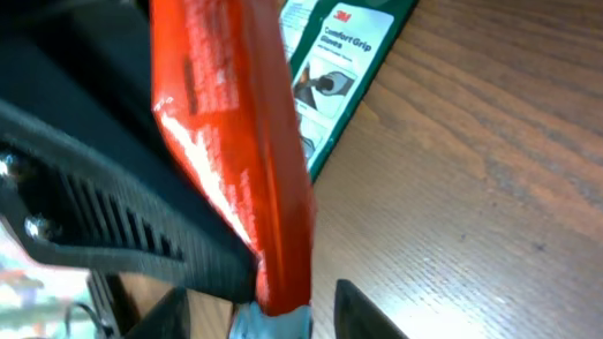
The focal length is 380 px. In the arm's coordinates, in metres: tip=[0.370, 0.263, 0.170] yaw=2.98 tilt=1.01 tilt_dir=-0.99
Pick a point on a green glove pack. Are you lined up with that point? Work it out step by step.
Green glove pack: pixel (346, 10)
Going straight down, the gripper lands at: (486, 292)
Gap right in the picture: about -0.069 m
Gap up in the picture: about 0.218 m
Picture right, in the arm's axes = (cos(yaw), sin(yaw)) = (cos(2.98), sin(2.98)) = (-0.987, 0.161)
Picture up, in the arm's axes = (-sin(yaw), cos(yaw)) = (-0.161, -0.987)
Move = gap right * picture right + gap up * picture up = -0.069 * (-0.987, 0.161) + 0.218 * (-0.161, -0.987) = (0.033, -0.226) m
Goal = tip + move = (0.370, 0.263) + (0.033, -0.226) = (0.403, 0.037) m
Length of the move = sqrt(0.033^2 + (-0.226)^2) = 0.228 m
Lined up (within 0.02 m)? 0.228 >= 0.02, so no
